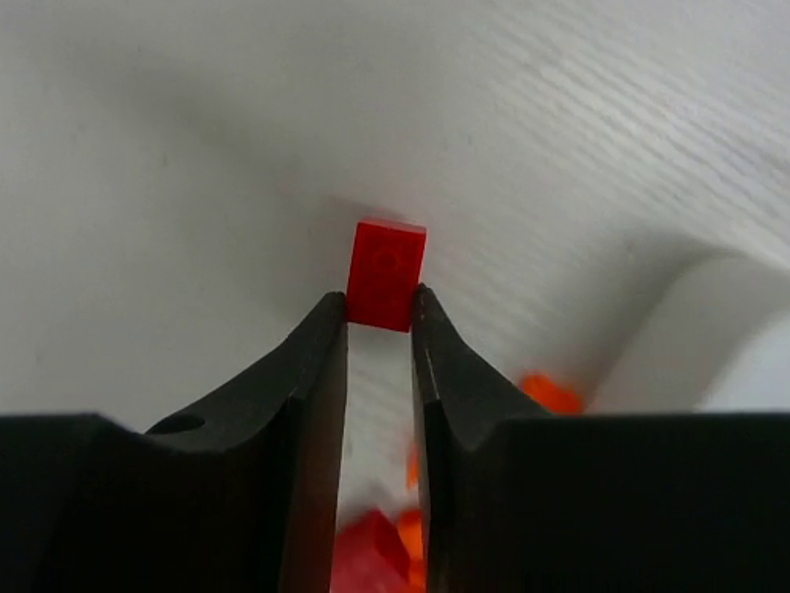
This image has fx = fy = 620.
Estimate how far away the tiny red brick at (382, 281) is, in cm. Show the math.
True size ≈ 2.5 cm
Opposite edges: (375, 325), (393, 222)
Size in pixels = √((393 − 375)² + (325 − 222)²) = 105 px
Distance = focal length × true size ÷ size in pixels = 620 × 2.5 ÷ 105 = 14.8 cm
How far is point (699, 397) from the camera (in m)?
0.12
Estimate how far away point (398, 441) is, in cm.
17.0
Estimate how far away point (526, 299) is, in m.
0.16
